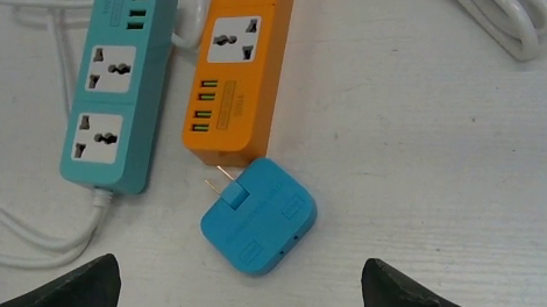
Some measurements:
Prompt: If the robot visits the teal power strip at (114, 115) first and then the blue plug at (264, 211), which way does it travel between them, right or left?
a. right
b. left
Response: a.

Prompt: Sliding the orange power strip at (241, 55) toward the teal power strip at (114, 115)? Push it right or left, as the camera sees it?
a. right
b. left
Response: b.

